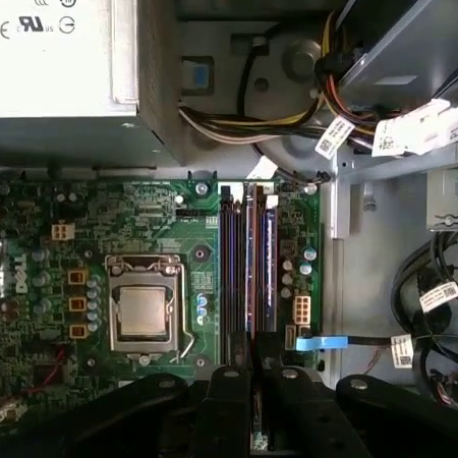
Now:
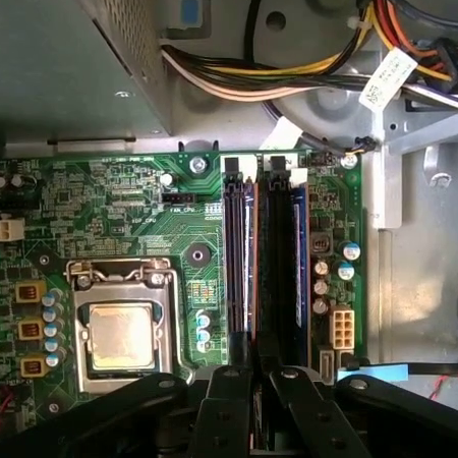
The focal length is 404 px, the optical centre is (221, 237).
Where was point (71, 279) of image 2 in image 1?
[108, 268]
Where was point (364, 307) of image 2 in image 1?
[321, 295]
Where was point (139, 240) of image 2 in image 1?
[158, 242]
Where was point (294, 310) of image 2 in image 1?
[267, 295]
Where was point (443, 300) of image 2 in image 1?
[379, 292]
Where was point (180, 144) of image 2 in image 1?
[189, 172]
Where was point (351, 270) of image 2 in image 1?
[309, 267]
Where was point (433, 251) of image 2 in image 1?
[374, 256]
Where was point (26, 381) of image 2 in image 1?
[72, 342]
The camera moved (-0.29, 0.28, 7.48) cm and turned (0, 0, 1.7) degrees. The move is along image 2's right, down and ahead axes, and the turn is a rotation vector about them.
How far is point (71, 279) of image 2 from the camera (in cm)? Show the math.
Same point in image 1: (108, 268)
Lens distortion: small
Corrected for the turn = (108, 268) rotated by (0, 0, -1.7) degrees = (109, 271)
Disparity in x = 109 - 71 = 38 px
Pixels from centre = 109 - 221 = -112 px
Depth = (focal length * move right - pixels from centre * move ahead) / disparity = (404 * (-0.29) - (-112) * 7.48) / 38 = (-117.16 - (-837.76)) / 38 = 720.6 / 38 = 19.0 cm
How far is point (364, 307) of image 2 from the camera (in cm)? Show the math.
Same point in image 1: (321, 295)
Lens distortion: small
Corrected for the turn = (321, 295) rotated by (0, 0, -1.7) degrees = (323, 292)
Disparity in x = 323 - 364 = -41 px
Pixels from centre = 323 - 221 = 102 px
Depth = (focal length * move right - pixels from centre * move ahead) / disparity = (404 * (-0.29) - 102 * 7.48) / (-41) = (-117.16 - 762.96) / (-41) = -880.12 / (-41) = 21.5 cm
